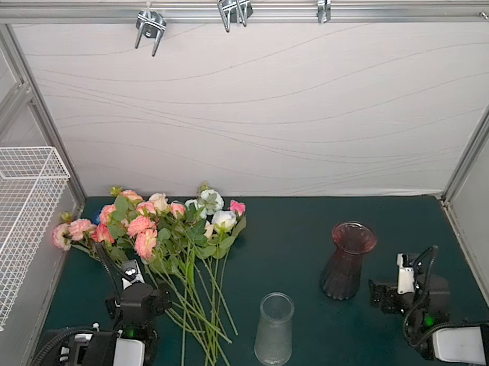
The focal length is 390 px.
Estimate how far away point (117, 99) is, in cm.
101.5
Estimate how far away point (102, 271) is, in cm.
69.2
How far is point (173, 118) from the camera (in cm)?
106.9
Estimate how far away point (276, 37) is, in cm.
89.5
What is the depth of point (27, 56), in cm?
92.7
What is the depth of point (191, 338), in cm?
93.0
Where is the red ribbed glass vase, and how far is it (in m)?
(342, 283), 0.950 m
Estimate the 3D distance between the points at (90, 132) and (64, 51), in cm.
22.8
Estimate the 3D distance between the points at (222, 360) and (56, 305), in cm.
47.1
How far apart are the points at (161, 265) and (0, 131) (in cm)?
46.2
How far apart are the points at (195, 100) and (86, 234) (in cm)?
48.6
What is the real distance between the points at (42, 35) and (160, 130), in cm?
34.1
